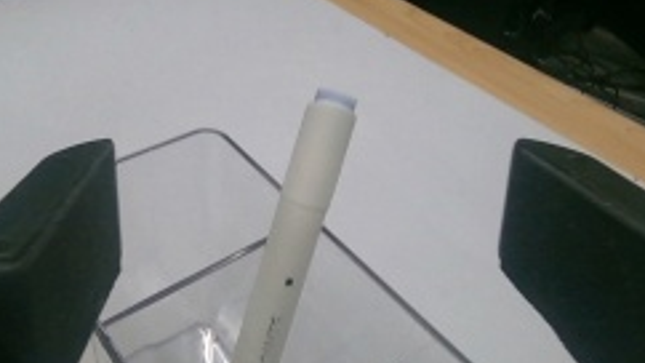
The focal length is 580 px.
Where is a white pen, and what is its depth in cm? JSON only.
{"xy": [331, 118], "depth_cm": 13.3}
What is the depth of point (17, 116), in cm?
34.4
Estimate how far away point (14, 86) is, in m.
0.368
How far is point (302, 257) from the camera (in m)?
0.145
